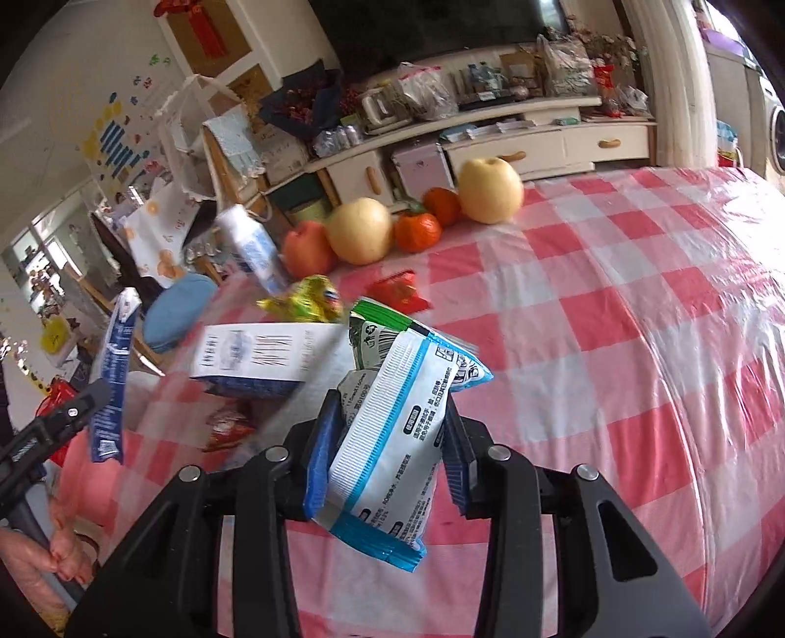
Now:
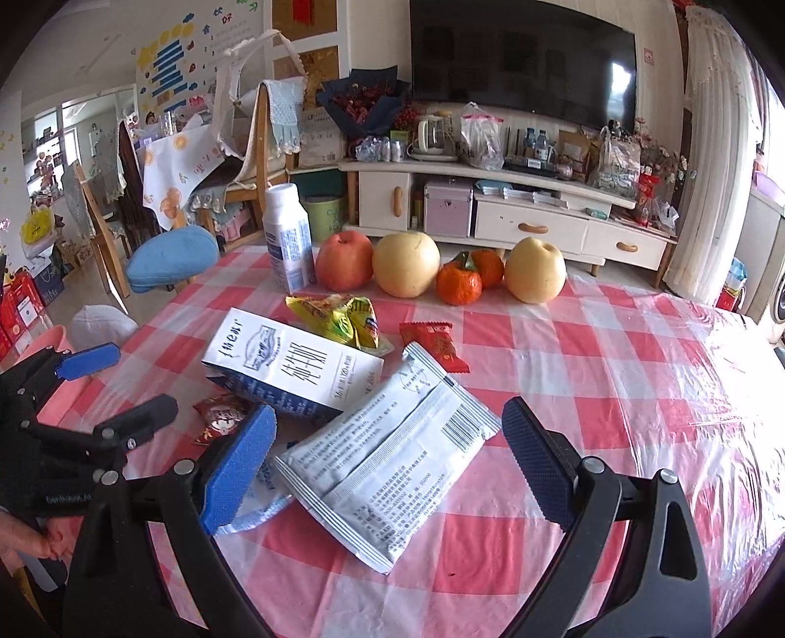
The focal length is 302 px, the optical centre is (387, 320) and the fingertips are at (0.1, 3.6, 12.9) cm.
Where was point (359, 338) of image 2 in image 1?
[325, 313]
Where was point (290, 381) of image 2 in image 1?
[260, 369]
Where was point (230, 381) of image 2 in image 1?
[217, 386]
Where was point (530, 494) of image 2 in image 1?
[522, 416]
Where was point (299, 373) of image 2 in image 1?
[268, 359]
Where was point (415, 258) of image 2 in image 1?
[360, 222]
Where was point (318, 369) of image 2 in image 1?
[284, 351]
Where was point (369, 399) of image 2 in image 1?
[325, 363]
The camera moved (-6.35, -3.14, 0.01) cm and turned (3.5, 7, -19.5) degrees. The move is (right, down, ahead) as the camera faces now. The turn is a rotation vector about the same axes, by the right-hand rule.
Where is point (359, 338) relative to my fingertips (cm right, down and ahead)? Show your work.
Match in image 1: (325, 313)
Lens distortion: small
With the camera's turn undone = (325, 313) rotated by (-3.5, -7, 19.5) degrees = (289, 304)
Disparity in x = 289 - 359 = -70 px
Pixels from centre = 289 - 387 = -98 px
Depth = (focal length * move right - pixels from centre * move ahead) / disparity = (302 * (-6.35) - (-98) * 0.01) / (-70) = (-1917.7 - (-0.98)) / (-70) = -1916.72 / (-70) = 27.4 cm
Right of the camera = (x - centre x) * depth / focal length = (359 - 387) * 27.4 / 302 = -2.5 cm
Down from the camera = (y - centre y) * depth / focal length = (338 - 320) * 27.4 / 302 = 1.6 cm
Offset = (right, down, depth) - fingertips = (-2.5, 1.6, 27.4) - (0.1, 3.6, 12.9) = (-2.6, -2.0, 14.5) cm
Between the fingers? no
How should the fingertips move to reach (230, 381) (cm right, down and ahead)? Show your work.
Match in image 1: (217, 386)
Lens distortion: too large to triangulate
Depth by eye ≈ 19.2 cm
Right of the camera ≈ -11.3 cm
Down from the camera ≈ 4.4 cm
Offset = (right, down, depth) - fingertips = (-11.3, 4.4, 19.2) - (0.1, 3.6, 12.9) = (-11.4, 0.8, 6.3) cm
Between the fingers? no
